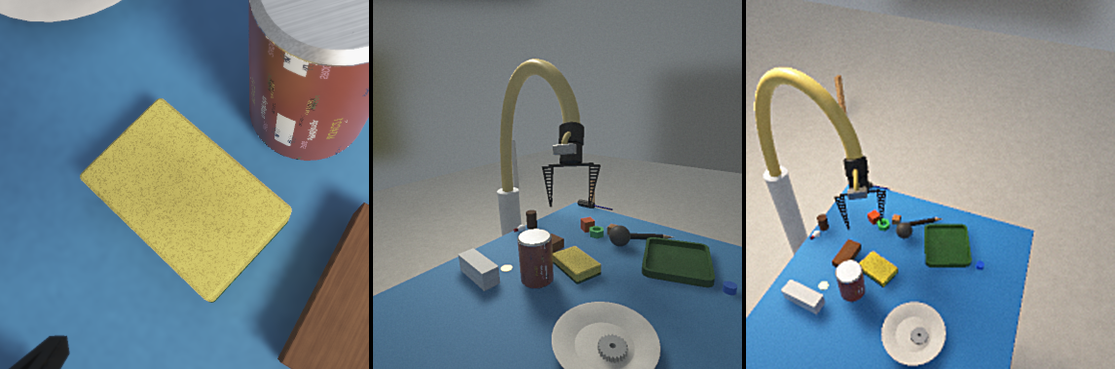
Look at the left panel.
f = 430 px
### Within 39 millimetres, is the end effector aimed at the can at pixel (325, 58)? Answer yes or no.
no

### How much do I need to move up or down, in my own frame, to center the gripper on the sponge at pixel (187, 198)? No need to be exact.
16 millimetres up

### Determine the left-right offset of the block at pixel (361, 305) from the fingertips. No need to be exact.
72 millimetres to the right

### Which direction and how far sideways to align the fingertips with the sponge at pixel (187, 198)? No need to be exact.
19 millimetres to the left

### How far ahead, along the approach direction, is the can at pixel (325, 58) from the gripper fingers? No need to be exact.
approx. 64 millimetres

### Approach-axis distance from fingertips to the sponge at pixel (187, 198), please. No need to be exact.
approx. 123 millimetres

